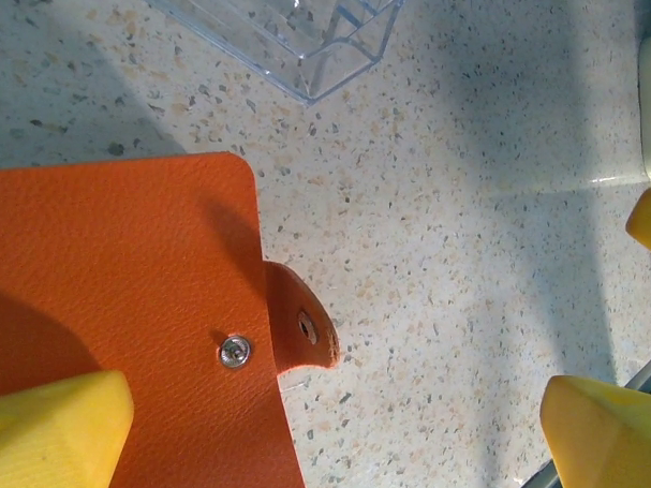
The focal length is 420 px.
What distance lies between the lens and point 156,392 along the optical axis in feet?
0.306

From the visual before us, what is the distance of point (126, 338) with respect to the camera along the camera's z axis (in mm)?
90

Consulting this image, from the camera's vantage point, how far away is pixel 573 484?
0.082 m

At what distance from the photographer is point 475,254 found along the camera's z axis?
7.90 inches

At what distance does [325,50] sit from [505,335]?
0.545 feet

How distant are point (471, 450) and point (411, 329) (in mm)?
78

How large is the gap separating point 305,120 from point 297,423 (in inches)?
4.02

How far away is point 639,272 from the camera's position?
1.120 feet

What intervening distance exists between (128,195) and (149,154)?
2.6 centimetres

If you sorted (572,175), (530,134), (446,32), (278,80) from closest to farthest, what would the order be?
1. (278,80)
2. (446,32)
3. (530,134)
4. (572,175)

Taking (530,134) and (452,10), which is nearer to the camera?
(452,10)

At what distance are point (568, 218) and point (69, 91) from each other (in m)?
0.269

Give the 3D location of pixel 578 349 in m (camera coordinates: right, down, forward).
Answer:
(0.167, 0.069, 0.272)

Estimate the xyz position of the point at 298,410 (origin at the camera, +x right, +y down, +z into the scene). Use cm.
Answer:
(-0.9, 5.6, 14.1)

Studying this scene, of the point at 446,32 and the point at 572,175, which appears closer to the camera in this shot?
the point at 446,32

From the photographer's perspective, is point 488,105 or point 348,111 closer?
point 348,111

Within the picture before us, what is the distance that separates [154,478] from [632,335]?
1.227 feet

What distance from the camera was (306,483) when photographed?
5.62 inches

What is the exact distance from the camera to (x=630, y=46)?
32.3cm

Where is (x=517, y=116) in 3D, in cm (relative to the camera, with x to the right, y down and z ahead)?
(10.3, -6.9, 22.2)

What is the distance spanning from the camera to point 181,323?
3.76 inches

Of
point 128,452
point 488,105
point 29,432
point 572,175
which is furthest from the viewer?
point 572,175

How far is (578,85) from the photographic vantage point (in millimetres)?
268
